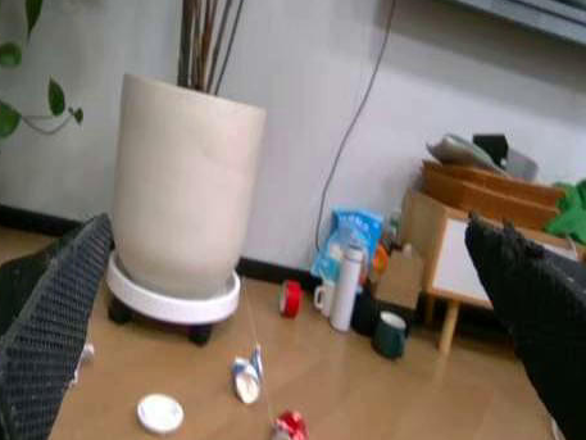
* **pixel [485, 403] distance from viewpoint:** 50.5 inches
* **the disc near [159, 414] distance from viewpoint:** 32.1 inches
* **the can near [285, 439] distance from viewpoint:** 32.2 inches
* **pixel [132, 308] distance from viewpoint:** 44.2 inches
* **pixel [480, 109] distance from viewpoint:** 67.1 inches
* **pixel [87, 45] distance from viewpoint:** 54.2 inches
